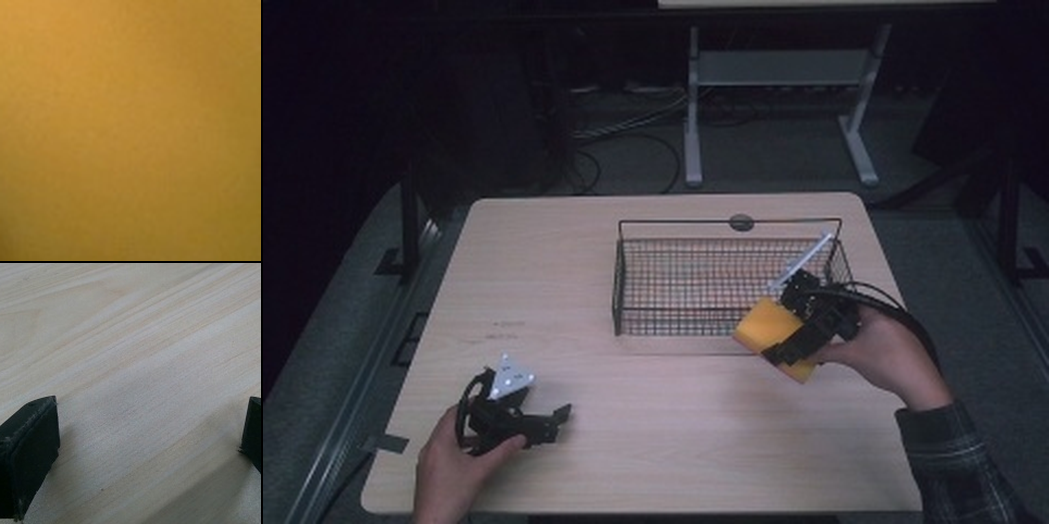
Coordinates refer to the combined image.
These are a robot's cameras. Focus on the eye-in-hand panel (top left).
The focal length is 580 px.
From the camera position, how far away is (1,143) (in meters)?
0.079

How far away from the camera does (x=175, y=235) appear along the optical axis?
0.083m

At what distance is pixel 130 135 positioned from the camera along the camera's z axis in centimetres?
8.1

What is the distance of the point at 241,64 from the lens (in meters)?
0.082

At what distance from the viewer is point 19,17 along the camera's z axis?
0.078m

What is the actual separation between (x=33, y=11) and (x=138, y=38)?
0.015m

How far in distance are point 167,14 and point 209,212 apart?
0.093 feet

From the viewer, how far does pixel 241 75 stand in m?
0.082

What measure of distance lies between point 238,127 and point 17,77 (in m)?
0.032

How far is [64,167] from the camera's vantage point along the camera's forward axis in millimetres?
80

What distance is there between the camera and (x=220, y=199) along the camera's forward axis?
83 mm

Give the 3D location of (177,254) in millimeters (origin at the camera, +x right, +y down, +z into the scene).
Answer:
(6, 17, 83)

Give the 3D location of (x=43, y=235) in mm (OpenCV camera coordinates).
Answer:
(-12, 15, 81)
